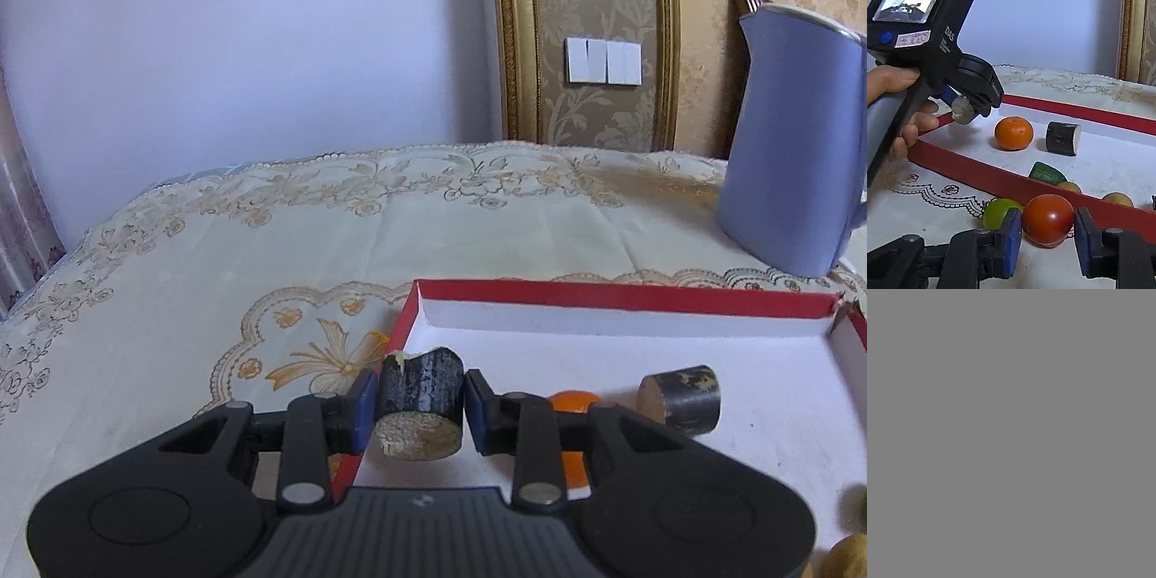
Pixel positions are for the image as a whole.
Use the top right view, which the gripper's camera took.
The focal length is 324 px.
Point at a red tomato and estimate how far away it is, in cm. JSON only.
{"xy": [1049, 219], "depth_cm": 13.2}
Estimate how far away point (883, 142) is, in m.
0.223
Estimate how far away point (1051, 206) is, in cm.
13.6
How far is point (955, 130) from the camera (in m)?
0.432
